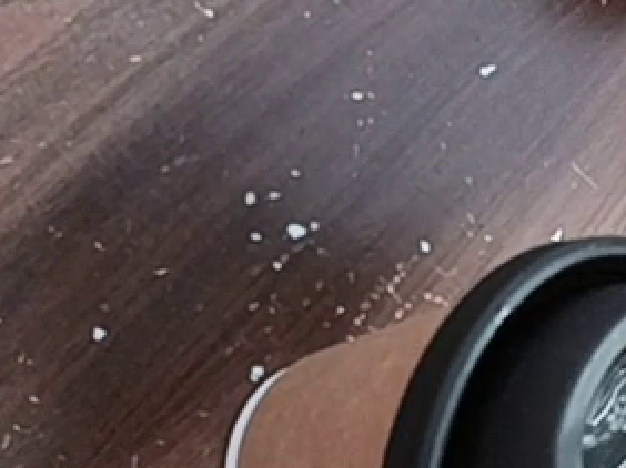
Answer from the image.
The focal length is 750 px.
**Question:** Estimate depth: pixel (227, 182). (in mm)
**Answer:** 194 mm

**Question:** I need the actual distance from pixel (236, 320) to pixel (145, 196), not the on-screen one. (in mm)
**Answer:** 38 mm

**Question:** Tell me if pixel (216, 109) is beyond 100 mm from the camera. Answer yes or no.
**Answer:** yes

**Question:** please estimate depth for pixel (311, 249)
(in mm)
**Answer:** 203 mm

